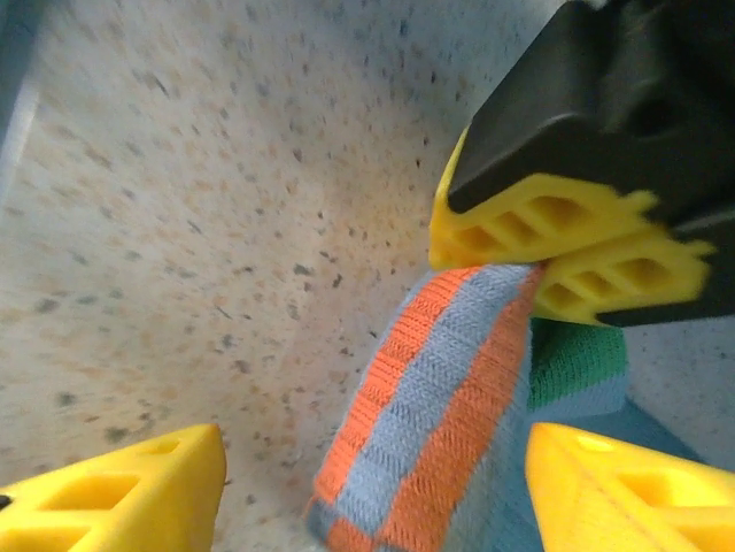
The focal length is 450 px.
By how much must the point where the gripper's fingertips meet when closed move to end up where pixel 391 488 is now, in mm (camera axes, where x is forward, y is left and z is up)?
(4, -3, -10)

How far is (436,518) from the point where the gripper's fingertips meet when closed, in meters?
0.021

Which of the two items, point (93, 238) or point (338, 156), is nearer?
point (93, 238)

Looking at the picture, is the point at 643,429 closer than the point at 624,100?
No

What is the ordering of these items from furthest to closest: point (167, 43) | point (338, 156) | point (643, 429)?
point (643, 429) > point (338, 156) > point (167, 43)

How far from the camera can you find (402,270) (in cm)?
13.8

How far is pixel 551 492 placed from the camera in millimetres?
82

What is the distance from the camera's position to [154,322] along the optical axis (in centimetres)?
10.4

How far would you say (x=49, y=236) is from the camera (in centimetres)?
9.6

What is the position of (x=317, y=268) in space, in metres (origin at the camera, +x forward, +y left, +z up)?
(0.125, 0.014, 0.003)

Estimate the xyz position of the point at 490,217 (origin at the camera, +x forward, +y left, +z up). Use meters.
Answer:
(0.093, -0.025, 0.013)

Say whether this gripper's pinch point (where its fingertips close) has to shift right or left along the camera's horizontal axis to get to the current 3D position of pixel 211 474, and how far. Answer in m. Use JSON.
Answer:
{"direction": "left", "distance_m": 0.032}

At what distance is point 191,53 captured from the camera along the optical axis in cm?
11.3

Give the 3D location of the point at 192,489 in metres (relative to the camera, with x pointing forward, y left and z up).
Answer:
(0.079, 0.031, -0.037)

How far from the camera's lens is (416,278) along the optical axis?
141mm

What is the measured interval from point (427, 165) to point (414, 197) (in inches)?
0.50

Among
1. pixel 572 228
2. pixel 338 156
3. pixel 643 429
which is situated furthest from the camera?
pixel 643 429

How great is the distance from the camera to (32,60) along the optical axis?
3.80 inches

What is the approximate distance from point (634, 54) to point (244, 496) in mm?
121

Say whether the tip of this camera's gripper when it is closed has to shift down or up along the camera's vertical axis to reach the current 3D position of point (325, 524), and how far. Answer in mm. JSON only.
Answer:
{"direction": "down", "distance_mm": 22}

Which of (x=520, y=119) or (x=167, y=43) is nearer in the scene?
(x=520, y=119)

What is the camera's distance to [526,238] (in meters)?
0.096

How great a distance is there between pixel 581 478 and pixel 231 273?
3.45 inches

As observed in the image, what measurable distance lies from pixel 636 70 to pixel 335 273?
0.085 metres

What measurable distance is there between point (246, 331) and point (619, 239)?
0.284ft

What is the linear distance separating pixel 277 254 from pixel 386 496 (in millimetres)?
65

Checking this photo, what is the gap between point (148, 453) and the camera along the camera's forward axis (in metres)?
0.078
